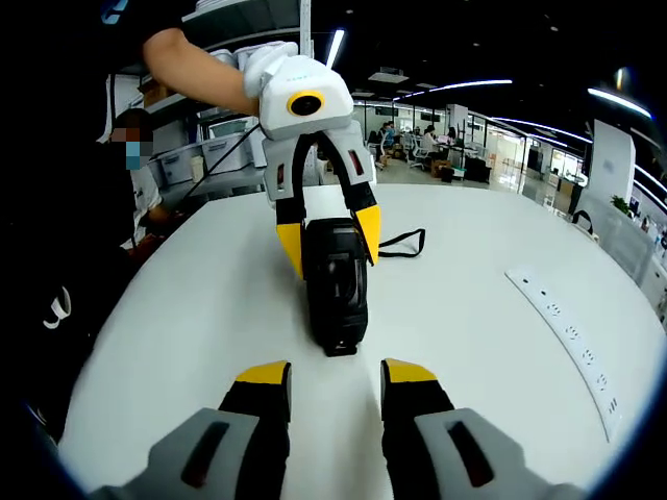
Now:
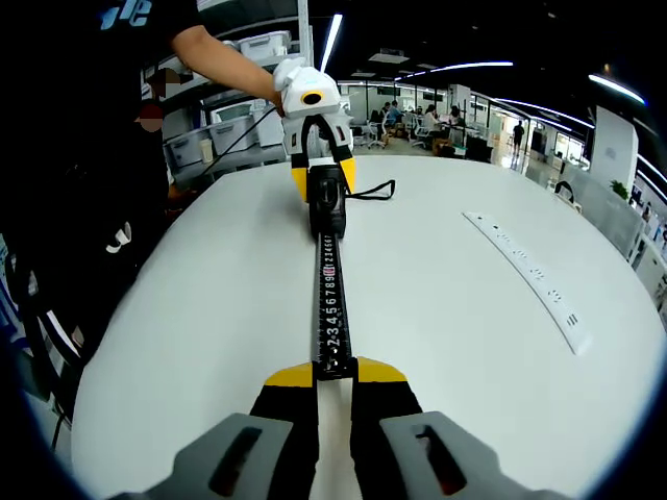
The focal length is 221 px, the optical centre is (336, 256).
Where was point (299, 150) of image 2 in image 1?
[289, 192]
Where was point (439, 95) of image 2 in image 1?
[436, 115]
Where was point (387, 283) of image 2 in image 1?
hidden
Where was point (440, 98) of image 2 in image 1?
[437, 118]
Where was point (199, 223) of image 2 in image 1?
[165, 275]
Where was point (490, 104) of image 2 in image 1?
[487, 123]
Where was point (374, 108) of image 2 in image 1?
[372, 129]
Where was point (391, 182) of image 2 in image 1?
[418, 233]
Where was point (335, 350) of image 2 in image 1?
out of view
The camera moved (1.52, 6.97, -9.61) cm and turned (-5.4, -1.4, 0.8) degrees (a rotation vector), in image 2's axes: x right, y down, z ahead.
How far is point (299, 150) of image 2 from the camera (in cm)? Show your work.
Same point in image 1: (289, 192)
Lens distortion: too large to triangulate
Depth by eye: about 27.1 cm
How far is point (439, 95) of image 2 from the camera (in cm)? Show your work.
Same point in image 1: (436, 115)
Lens distortion: too large to triangulate
Depth by eye: about 437.0 cm
